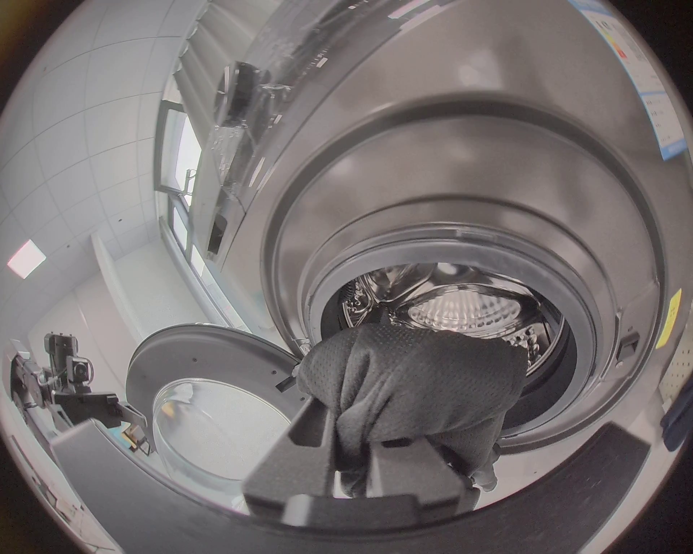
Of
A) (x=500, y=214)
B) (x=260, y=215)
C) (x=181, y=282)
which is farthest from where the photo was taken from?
(x=181, y=282)

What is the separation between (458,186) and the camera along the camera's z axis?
0.292 feet

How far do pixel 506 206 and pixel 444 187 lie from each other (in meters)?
0.037

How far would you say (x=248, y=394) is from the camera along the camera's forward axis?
250 mm

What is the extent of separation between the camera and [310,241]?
0.558 ft

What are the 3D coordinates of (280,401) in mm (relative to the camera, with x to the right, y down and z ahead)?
(-108, 203, 262)

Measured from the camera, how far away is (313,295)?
198 millimetres

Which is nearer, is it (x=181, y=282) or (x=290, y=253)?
(x=290, y=253)

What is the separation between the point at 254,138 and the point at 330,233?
4.06 inches

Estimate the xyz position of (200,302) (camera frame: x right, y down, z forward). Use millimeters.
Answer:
(-2690, 460, 2876)

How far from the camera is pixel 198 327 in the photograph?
0.245m

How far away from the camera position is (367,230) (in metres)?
0.133

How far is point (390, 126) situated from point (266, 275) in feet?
0.685

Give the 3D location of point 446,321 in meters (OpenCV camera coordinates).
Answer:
(0.274, 0.125, 0.476)

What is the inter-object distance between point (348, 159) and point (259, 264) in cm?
16.7

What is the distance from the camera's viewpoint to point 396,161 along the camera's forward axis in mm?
98

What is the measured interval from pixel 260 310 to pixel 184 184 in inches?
104.49

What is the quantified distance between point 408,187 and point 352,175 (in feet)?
0.125

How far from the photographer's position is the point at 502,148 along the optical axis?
0.212ft

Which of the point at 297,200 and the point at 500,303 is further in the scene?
the point at 500,303

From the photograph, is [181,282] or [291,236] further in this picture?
[181,282]

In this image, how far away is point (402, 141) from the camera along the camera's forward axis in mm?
89

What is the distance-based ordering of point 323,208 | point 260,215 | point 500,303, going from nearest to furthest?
1. point 323,208
2. point 260,215
3. point 500,303
